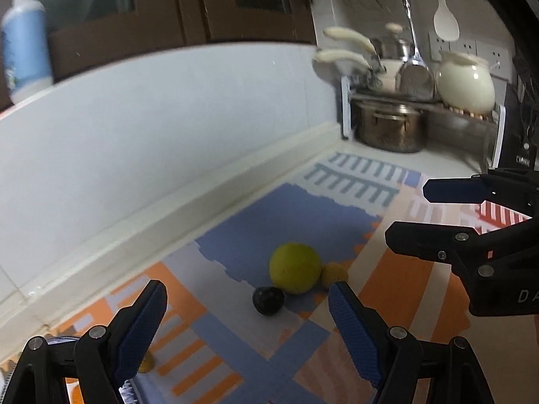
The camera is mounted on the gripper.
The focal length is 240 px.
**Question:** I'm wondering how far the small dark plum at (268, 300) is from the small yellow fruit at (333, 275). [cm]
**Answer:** Around 6.4 centimeters, point to point.

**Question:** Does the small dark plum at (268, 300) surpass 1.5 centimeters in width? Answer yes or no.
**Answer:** yes

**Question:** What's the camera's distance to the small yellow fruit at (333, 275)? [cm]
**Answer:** Roughly 20.9 centimeters from the viewpoint.

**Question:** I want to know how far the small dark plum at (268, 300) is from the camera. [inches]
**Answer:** That's 8.0 inches.

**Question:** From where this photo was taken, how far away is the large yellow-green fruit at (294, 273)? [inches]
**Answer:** Depth: 8.0 inches.

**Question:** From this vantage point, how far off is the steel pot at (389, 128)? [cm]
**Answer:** The steel pot at (389, 128) sits about 44.5 centimeters away.

